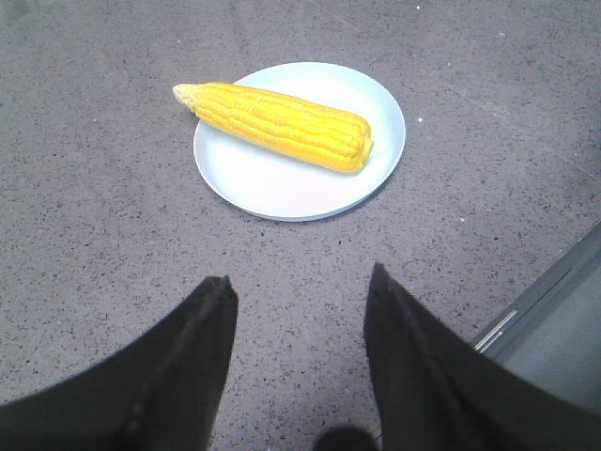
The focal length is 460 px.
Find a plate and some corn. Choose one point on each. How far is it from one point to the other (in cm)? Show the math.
Plate: pixel (268, 183), depth ≈ 38.5 cm
Corn: pixel (301, 129), depth ≈ 36.0 cm
Offset in the image plane ≈ 5.0 cm
Depth offset = 38.5 - 36.0 = 2.5 cm
Straight-line distance = √(offset in the image plane² + depth offset²) = √(5.0² + 2.5²) = 5.6 cm
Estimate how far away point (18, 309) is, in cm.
34.3
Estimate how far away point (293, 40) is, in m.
0.51
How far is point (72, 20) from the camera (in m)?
0.57
